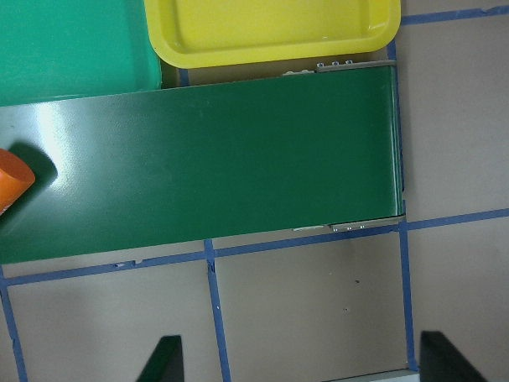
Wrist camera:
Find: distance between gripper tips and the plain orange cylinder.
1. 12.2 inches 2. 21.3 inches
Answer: 1.
